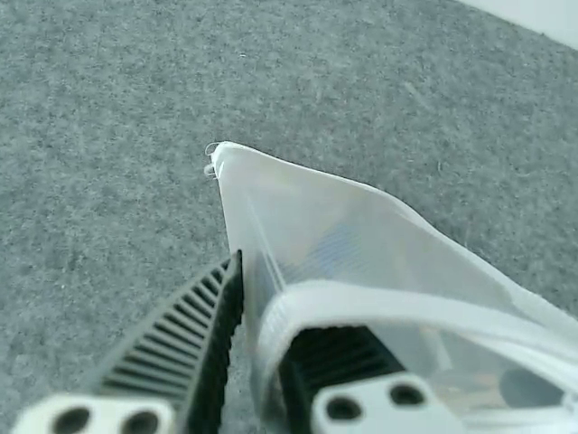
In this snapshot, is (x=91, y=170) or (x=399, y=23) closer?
(x=91, y=170)

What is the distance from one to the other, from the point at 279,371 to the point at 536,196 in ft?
1.121

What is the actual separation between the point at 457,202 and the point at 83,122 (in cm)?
29.5

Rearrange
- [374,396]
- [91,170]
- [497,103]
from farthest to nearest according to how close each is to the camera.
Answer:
[497,103]
[91,170]
[374,396]

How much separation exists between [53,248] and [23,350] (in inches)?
2.44

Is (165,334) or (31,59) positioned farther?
(31,59)

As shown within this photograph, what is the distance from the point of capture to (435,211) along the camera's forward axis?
0.336 meters

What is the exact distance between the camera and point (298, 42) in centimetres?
36.6

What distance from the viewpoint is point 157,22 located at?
33.7cm

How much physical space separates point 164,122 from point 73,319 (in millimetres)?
150

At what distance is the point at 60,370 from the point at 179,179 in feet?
0.457

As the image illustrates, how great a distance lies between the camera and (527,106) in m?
0.386

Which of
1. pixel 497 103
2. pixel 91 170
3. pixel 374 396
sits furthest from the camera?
pixel 497 103

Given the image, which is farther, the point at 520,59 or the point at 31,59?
the point at 520,59

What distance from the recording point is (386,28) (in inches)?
15.30

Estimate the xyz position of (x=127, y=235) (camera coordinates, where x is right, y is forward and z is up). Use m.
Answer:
(-0.105, 0.267, -0.009)

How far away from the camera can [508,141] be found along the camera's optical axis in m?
0.370

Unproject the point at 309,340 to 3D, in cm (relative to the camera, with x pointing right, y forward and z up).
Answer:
(0.5, 9.5, -2.8)

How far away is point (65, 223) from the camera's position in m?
0.263

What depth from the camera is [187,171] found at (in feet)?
0.970

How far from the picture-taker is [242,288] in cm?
12.8

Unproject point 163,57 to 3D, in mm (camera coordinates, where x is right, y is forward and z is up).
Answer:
(-100, 326, 131)

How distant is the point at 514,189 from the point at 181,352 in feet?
1.145
